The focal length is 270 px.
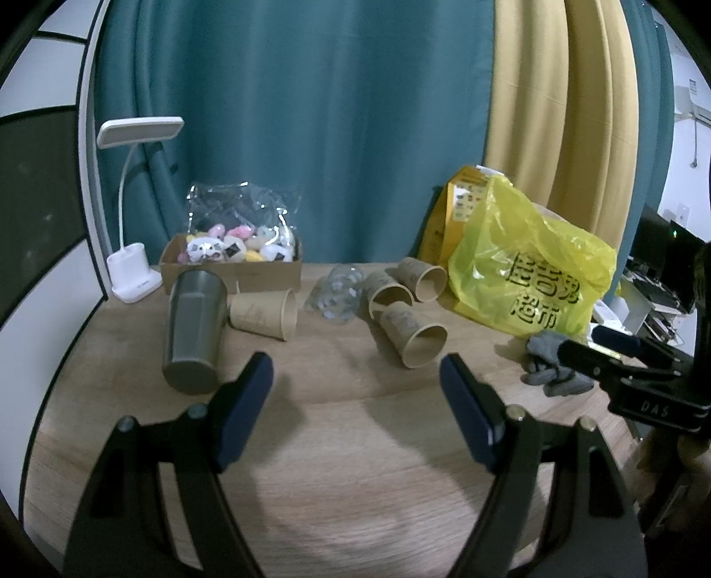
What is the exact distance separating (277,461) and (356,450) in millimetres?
81

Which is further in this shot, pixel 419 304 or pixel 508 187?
pixel 419 304

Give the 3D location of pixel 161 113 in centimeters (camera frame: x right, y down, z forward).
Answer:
(-34.8, -31.6, 32.0)

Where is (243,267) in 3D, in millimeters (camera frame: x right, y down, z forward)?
(-181, -34, 419)

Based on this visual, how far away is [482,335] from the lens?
0.43m

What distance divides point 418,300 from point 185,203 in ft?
1.54

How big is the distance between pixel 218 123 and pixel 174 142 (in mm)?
93

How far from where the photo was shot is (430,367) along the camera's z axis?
362 mm

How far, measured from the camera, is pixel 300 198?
20.53 inches

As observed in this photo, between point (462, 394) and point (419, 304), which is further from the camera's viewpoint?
point (419, 304)

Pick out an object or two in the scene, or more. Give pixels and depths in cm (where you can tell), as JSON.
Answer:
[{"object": "steel tumbler", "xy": [193, 329], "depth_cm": 26.3}, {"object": "white desk lamp", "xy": [133, 276], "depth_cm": 39.1}, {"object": "clear plastic cup", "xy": [336, 296]}]

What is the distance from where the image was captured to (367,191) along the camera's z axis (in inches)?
20.89

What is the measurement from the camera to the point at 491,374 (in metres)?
0.35

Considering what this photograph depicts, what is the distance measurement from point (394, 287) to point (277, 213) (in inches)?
9.79

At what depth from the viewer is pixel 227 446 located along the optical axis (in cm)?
6.7

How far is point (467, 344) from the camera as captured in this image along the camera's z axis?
1.336 feet

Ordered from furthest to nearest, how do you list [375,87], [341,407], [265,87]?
[375,87] → [265,87] → [341,407]

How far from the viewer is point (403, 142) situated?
0.47m
